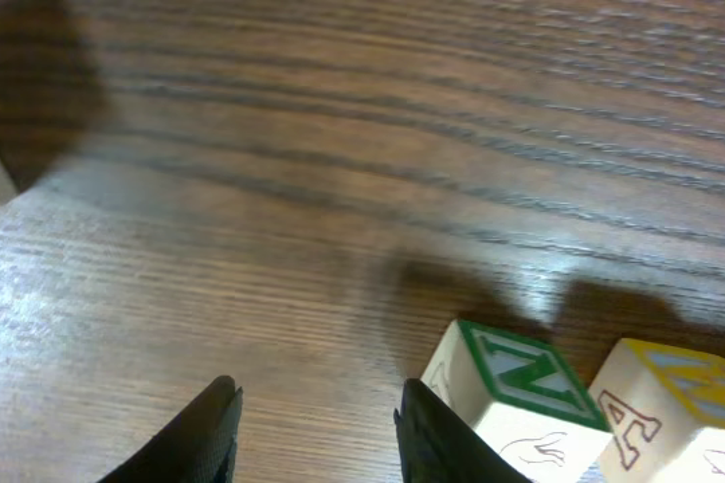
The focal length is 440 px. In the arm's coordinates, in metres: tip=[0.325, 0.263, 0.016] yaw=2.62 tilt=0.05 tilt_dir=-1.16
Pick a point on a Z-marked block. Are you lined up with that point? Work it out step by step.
Z-marked block: at (498, 374)
Where the gripper would land: (320, 335)
Error right in the picture: about 0.040 m
Error up in the picture: about 0.005 m (as if seen from straight overhead; perspective puts the point's pixel below the landing spot)
Picture right, in the arm's axes = (cos(yaw), sin(yaw)) = (cos(2.62), sin(2.62)) = (-0.867, 0.498)
Picture up, in the arm's axes = (-sin(yaw), cos(yaw)) = (-0.498, -0.867)
Move = error right * picture right + error up * picture up = 0.040 * (-0.867, 0.498) + 0.005 * (-0.498, -0.867) = (-0.037, 0.016) m
Target = tip + move = (0.325, 0.263) + (-0.037, 0.016) = (0.288, 0.279) m
Distance to move = sqrt((-0.037)^2 + 0.016^2) = 0.040 m
Lined up (within 0.02 m)? 0.040 >= 0.02, so no
